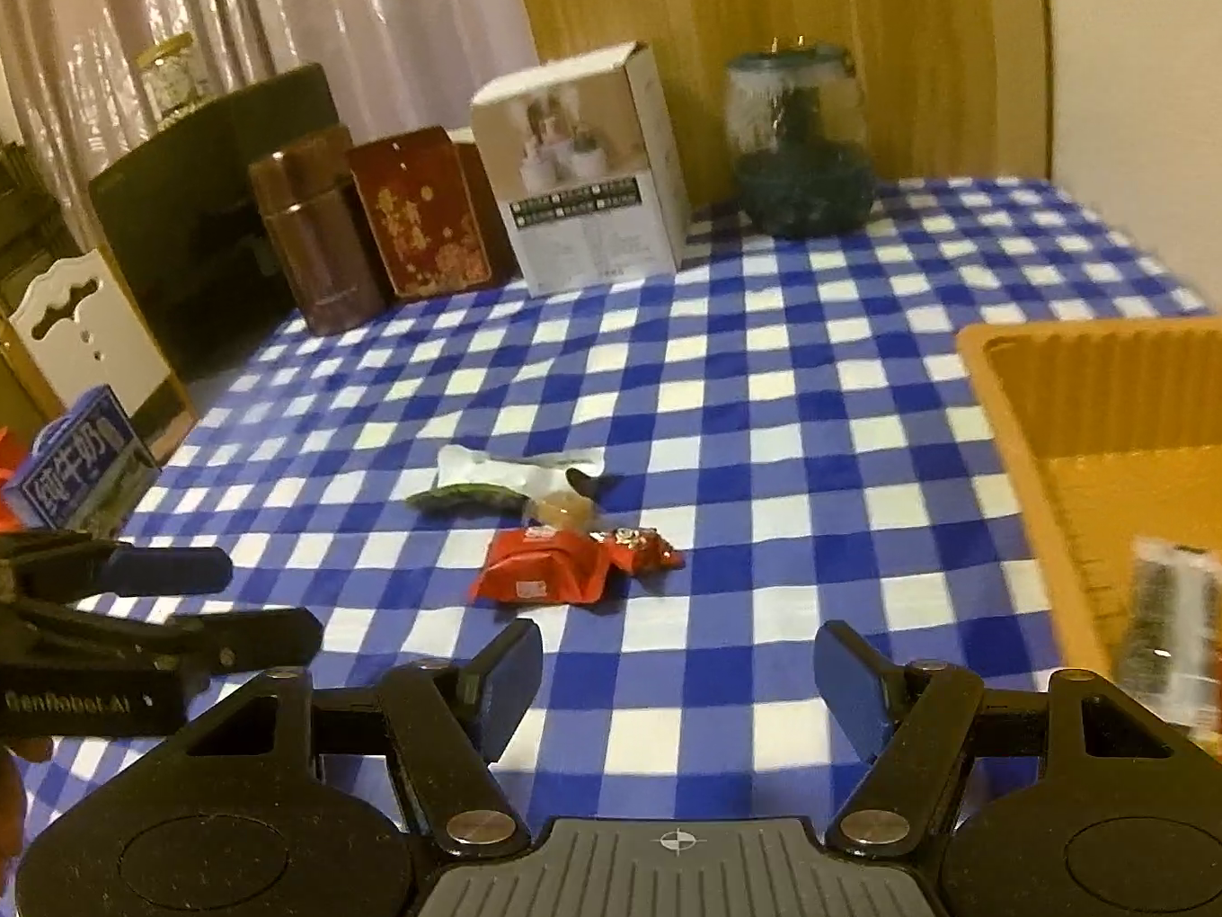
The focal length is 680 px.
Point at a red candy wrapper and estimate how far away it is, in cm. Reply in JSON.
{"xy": [535, 565], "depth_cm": 29.1}
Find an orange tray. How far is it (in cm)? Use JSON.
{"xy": [1209, 431], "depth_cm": 27.3}
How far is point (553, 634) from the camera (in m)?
0.286
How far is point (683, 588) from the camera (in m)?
0.293
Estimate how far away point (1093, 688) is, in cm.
7.8
